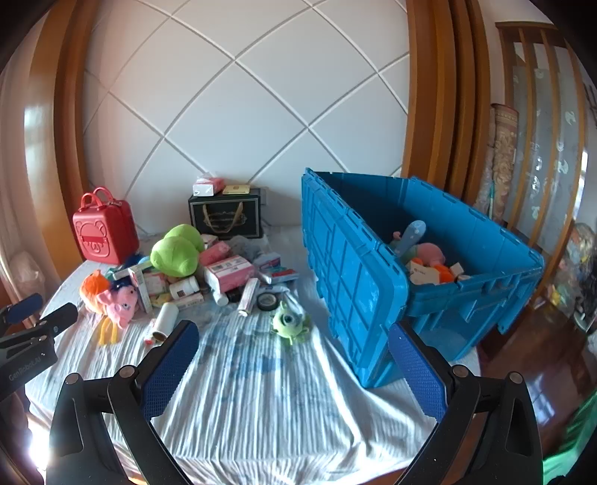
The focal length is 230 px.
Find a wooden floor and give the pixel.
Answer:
[522,354]

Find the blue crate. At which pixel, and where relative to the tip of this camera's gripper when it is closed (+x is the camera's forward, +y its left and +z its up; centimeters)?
(373, 269), offset (11.9, -8.8, 2.0)

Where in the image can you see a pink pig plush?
(119, 300)

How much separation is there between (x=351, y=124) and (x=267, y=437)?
1026mm

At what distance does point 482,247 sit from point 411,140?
22.68 inches

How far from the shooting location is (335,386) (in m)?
0.385

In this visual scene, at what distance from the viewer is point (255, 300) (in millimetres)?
574

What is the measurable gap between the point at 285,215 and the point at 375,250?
760 mm

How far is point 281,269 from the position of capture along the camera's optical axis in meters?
0.673

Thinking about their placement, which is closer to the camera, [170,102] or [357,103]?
[170,102]

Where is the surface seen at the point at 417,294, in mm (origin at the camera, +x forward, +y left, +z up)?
(199, -119, -39)

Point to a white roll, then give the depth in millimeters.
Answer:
(166, 321), 465 millimeters

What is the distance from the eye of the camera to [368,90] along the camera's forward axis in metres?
0.739

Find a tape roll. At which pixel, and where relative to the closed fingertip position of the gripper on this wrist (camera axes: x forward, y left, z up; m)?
[267,301], offset (0.449, 0.070, -0.084)

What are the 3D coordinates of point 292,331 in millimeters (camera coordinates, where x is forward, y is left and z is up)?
(471, 4, -164)

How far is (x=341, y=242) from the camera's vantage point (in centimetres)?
33.8

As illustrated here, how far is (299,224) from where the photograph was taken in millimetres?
1013

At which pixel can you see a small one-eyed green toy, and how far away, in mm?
(287, 324), 471 mm

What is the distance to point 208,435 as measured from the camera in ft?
0.929

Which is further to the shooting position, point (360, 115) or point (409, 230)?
point (360, 115)

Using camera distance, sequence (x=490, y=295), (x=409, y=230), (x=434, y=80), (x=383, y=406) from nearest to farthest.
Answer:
(x=490, y=295)
(x=383, y=406)
(x=409, y=230)
(x=434, y=80)

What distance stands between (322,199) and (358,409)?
0.413m

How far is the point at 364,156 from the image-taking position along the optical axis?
0.894m
